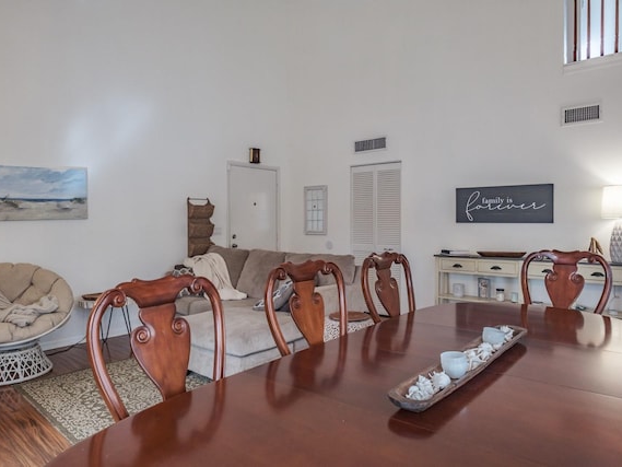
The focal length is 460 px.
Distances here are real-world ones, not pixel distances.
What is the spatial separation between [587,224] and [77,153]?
5212 millimetres

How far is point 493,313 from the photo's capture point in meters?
2.20

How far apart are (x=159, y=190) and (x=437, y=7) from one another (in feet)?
13.2

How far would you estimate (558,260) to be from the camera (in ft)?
7.96

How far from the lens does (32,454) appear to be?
2.41 meters

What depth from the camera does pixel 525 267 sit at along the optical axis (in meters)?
2.61

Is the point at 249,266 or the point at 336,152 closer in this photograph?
the point at 249,266

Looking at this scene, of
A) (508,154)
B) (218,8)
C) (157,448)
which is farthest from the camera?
(218,8)

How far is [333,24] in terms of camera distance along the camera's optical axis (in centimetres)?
656

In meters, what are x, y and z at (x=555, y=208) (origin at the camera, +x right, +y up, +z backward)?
(2.51, 0.26, -4.73)

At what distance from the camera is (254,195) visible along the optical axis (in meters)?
6.56

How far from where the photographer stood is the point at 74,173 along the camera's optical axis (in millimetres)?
4660

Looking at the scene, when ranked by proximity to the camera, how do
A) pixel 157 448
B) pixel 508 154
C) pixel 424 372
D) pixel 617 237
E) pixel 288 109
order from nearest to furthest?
pixel 157 448
pixel 424 372
pixel 617 237
pixel 508 154
pixel 288 109

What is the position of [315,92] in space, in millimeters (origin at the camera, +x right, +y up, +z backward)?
(64, 2099, -6791)

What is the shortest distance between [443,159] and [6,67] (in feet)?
15.4

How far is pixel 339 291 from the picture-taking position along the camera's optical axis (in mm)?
2012

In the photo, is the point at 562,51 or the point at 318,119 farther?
the point at 318,119

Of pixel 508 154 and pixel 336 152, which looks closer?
pixel 508 154

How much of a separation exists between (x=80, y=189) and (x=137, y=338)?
13.3ft

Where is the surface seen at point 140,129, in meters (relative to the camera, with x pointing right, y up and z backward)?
(-1.97, 1.20, -5.24)

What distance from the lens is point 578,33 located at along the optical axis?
471cm

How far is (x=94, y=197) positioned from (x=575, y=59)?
17.1ft

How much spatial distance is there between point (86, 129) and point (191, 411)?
178 inches
